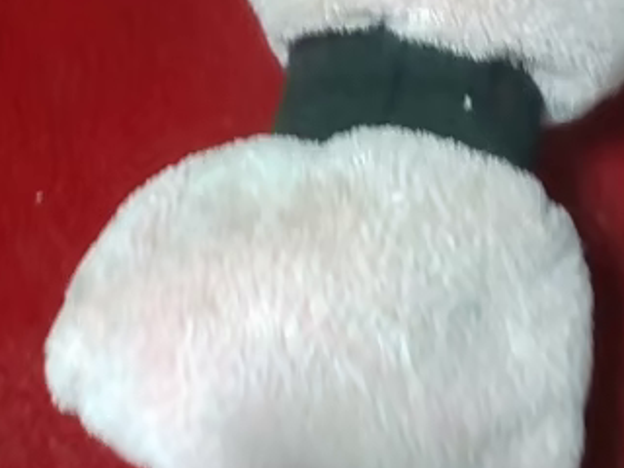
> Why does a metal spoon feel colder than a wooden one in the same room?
Metal conducts heat away from your hand faster than wood does, so it feels colder even at the same temperature.
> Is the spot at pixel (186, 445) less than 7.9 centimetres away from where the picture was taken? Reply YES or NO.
NO
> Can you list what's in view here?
There is a fuzzy whitish plush-like object with a dark band across its narrow part, lying on a red surface.
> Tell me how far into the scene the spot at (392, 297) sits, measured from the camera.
~19.0 centimetres
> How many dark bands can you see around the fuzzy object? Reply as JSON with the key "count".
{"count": 1}
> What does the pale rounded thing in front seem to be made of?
It seems to be made of soft, fuzzy plush fabric.
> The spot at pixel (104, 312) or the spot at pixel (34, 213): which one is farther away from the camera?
the spot at pixel (34, 213)
